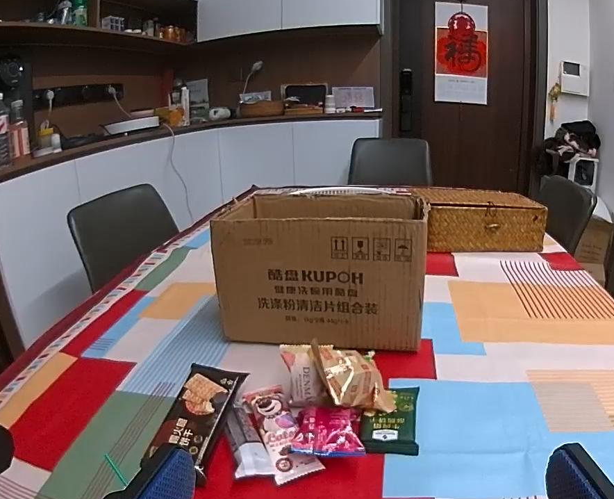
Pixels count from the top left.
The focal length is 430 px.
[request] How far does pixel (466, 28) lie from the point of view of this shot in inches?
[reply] 90.0 inches.
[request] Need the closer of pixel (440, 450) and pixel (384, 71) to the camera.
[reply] Pixel (440, 450).
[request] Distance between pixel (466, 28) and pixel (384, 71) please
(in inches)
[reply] 24.6 inches.
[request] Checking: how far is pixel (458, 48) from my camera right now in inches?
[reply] 92.0 inches.
